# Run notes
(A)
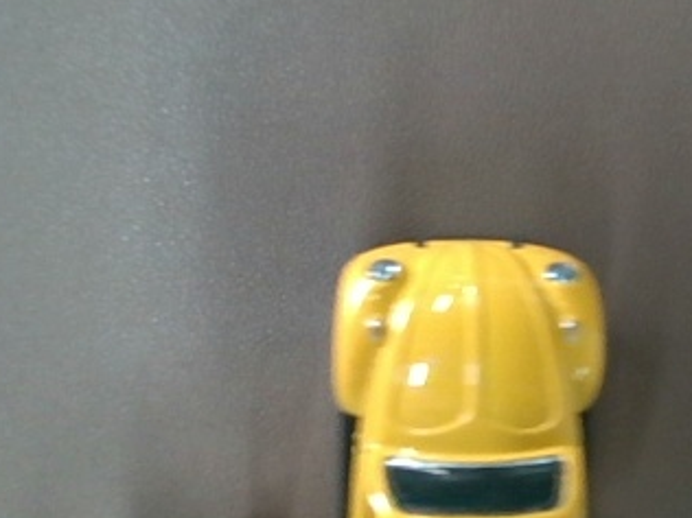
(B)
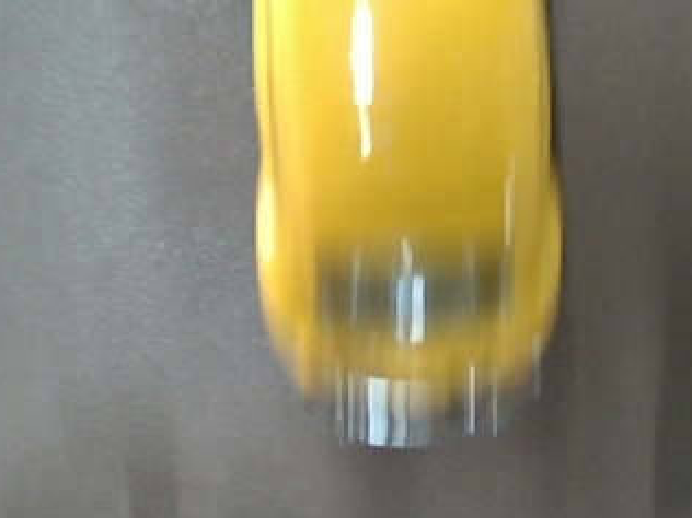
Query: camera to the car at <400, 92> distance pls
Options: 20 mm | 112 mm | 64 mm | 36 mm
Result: 112 mm
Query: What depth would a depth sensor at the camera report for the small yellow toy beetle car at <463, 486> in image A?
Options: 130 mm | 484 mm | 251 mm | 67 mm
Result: 130 mm
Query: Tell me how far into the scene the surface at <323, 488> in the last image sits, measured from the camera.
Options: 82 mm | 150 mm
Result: 150 mm
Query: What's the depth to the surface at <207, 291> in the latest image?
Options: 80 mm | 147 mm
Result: 147 mm
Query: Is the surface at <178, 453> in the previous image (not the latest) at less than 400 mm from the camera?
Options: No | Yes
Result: Yes
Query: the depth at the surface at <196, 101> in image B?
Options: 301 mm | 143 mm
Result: 143 mm
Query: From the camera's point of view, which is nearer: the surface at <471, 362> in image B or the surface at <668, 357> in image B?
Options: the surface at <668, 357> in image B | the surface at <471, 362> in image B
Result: the surface at <471, 362> in image B
